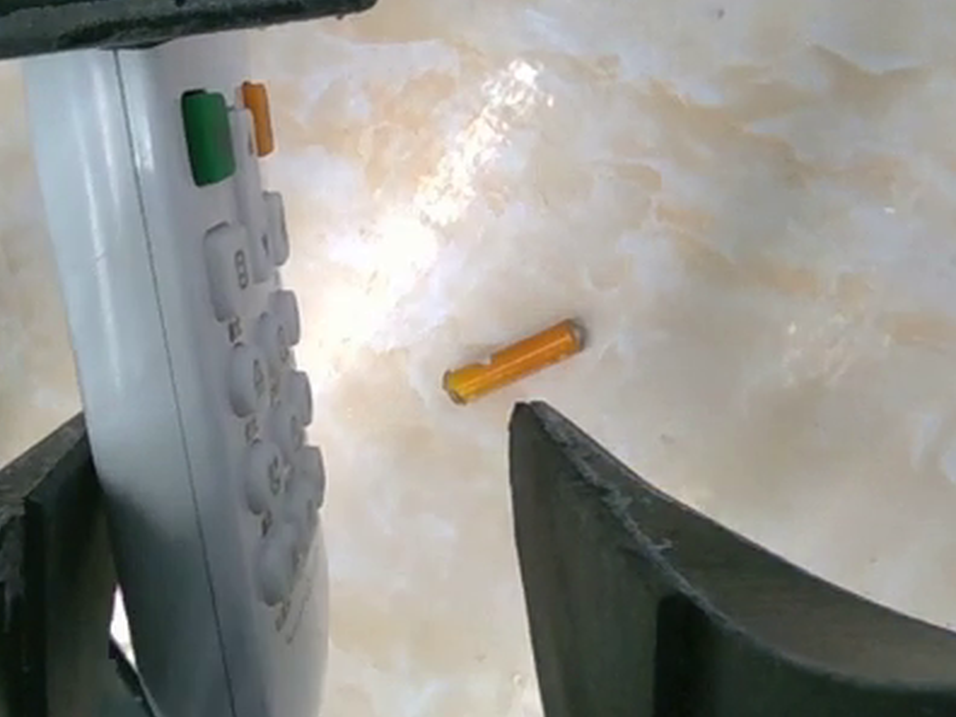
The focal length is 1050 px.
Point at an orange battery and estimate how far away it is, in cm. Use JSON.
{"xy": [549, 346], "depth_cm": 30.4}
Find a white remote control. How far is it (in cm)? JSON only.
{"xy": [153, 129], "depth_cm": 10.3}
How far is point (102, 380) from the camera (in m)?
0.110
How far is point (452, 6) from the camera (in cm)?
33.6
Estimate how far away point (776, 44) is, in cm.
28.7
